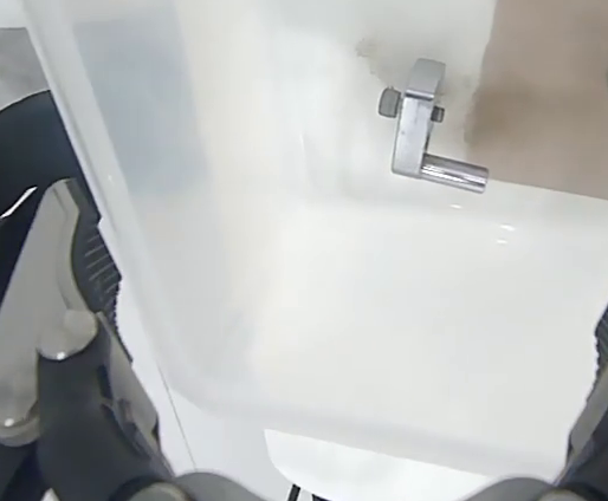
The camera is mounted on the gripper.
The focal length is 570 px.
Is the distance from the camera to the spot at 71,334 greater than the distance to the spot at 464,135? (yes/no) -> No
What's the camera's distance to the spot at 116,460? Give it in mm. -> ~77 mm
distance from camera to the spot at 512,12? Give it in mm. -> ~168 mm
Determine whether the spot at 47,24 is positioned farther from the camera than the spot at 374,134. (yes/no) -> No
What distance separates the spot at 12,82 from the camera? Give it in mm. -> ~1244 mm
